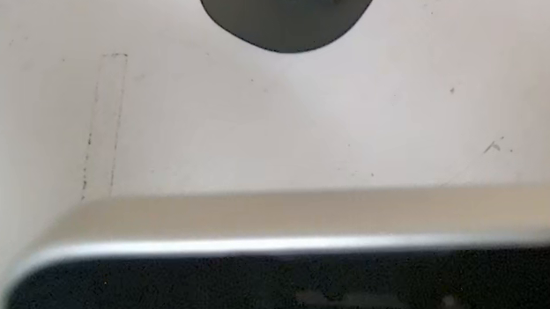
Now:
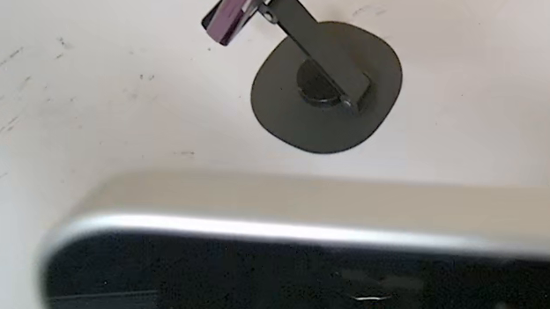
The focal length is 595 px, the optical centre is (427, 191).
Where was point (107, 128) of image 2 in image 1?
[18, 26]
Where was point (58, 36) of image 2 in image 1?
out of view
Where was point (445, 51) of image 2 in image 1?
out of view
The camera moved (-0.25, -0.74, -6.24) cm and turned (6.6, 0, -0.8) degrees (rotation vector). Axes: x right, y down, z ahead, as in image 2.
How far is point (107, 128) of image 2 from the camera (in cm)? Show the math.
In image 1: (18, 26)
Lens distortion: small, but non-square pixels can throw off triangulation
Estimated depth ≈ 33.8 cm
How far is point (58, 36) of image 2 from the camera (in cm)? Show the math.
In image 1: out of view, so can't triangulate
Estimated depth ≈ 36.8 cm
